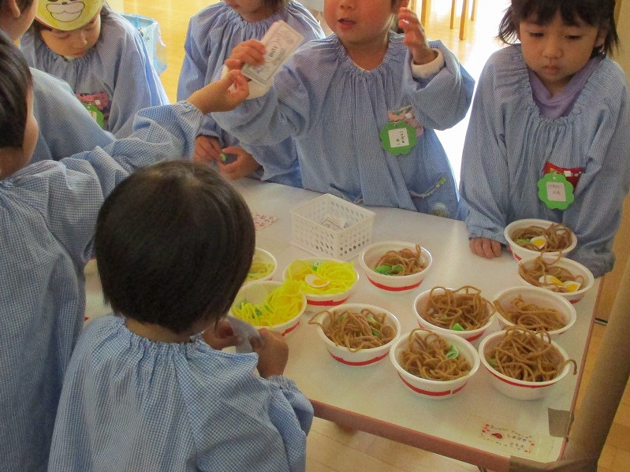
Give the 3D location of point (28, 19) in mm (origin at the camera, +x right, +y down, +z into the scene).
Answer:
(-533, -403, 1271)

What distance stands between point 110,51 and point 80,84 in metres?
0.14

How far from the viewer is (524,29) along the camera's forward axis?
1661 mm

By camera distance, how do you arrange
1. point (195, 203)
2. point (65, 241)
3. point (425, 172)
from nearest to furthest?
point (195, 203), point (65, 241), point (425, 172)

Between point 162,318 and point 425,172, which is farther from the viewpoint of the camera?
point 425,172

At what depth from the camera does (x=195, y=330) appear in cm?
100

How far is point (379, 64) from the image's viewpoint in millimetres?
1875

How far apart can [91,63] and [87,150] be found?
81 centimetres

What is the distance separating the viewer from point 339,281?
1433mm

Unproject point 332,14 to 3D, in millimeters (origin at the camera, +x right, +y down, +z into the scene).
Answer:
(45, -571, 1778)

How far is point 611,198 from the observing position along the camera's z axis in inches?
64.3

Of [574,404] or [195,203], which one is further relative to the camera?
[574,404]

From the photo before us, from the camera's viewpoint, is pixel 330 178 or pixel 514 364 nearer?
pixel 514 364

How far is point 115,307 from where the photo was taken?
994mm

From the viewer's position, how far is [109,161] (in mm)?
1173

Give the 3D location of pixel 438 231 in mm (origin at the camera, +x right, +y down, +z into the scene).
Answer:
(292, -12, 1684)

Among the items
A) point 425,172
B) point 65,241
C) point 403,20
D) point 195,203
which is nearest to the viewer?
point 195,203

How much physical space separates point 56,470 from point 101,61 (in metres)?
1.32

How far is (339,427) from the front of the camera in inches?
84.9

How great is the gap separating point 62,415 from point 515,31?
1.38 m

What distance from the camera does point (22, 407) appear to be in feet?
3.69

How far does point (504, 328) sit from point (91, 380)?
0.74 m

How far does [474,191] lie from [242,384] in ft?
3.13
